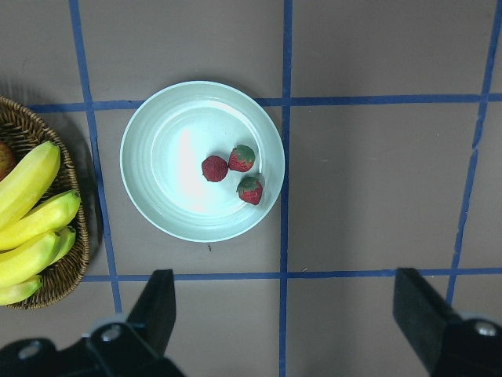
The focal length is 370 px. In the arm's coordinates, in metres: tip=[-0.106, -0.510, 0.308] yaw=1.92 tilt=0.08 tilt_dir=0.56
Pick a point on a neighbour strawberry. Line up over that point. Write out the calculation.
Neighbour strawberry: pixel (215, 168)
Spot straight below the gripper: (267, 148)
Error right in the picture ≈ -0.063 m
Error up in the picture ≈ -0.019 m
Picture right, in the arm's axes = (cos(yaw), sin(yaw)) = (cos(1.92), sin(1.92)) = (-0.342, 0.940)
Picture up, in the arm's axes = (-sin(yaw), cos(yaw)) = (-0.940, -0.342)
Move = error right × picture right + error up × picture up = -0.063 × (-0.342, 0.940) + (-0.019) × (-0.940, -0.342) = (0.039, -0.053) m
Target = tip + move = (-0.106, -0.510) + (0.039, -0.053) = (-0.067, -0.563) m
Distance to move = √(0.039² + (-0.053)²) = 0.066 m
Lined up to begin with (within 0.02 m)? 0.066 ≥ 0.02, so no
